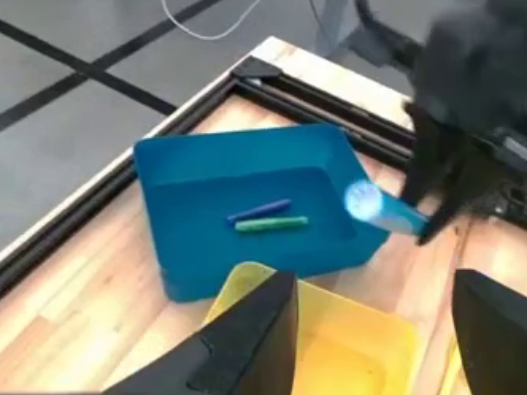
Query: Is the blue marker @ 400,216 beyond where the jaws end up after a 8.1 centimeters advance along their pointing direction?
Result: yes
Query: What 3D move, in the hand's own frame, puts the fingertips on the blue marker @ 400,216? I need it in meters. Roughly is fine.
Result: right 0.03 meters, then down 0.05 meters, then forward 0.18 meters
